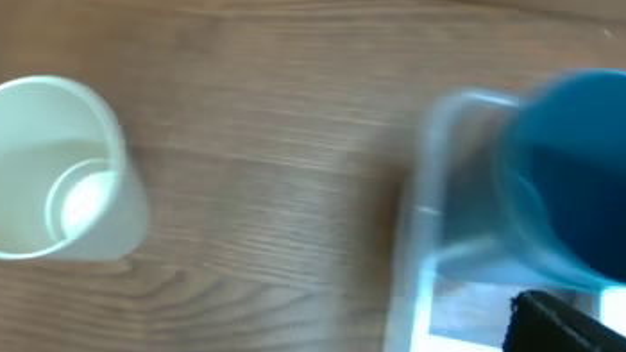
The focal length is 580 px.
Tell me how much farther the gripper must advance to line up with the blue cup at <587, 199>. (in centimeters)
approximately 18.3 centimeters
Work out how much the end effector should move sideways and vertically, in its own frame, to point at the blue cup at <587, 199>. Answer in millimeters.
right 188 millimeters / down 108 millimeters
